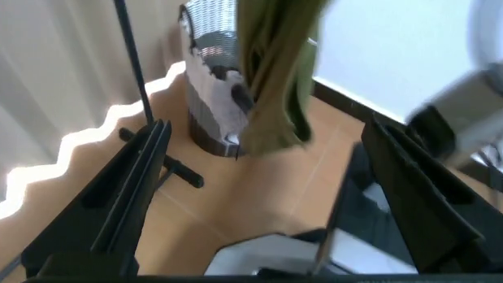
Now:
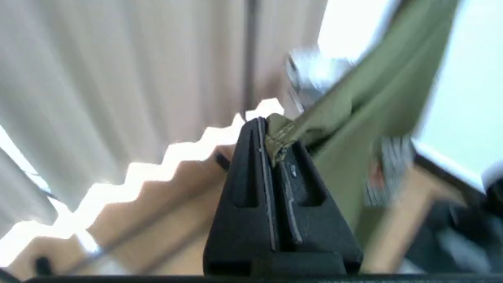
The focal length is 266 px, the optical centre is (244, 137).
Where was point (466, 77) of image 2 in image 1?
[366, 7]
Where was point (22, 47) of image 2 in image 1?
out of view
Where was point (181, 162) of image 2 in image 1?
[76, 147]
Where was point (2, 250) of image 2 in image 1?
out of view
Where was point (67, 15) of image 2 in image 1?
out of view
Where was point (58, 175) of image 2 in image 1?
out of view
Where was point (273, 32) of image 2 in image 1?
out of view
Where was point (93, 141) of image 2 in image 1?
out of view
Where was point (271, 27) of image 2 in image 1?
out of view
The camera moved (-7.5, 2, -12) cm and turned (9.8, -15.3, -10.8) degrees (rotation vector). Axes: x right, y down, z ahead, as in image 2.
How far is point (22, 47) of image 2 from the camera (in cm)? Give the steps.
In image 1: out of view, so can't triangulate
Estimated depth ≈ 61.9 cm
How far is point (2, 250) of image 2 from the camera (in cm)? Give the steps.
In image 1: out of view, so can't triangulate
Estimated depth ≈ 85.4 cm
